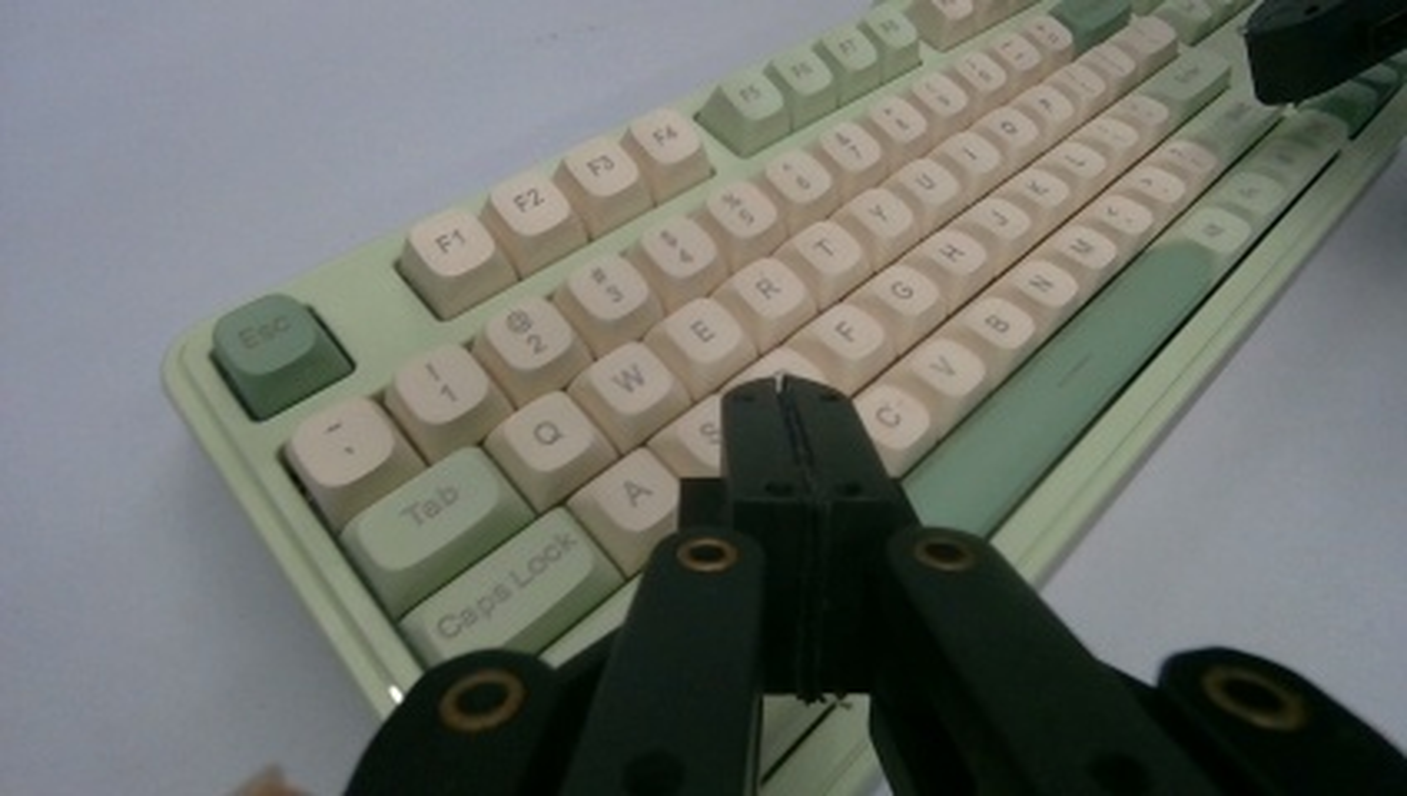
> Does the green Esc key measure less than 8 mm from side to side? Return JSON.
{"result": false}
> I want to know how far the green Esc key is from the camera. [mm] Return JSON.
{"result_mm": 127}
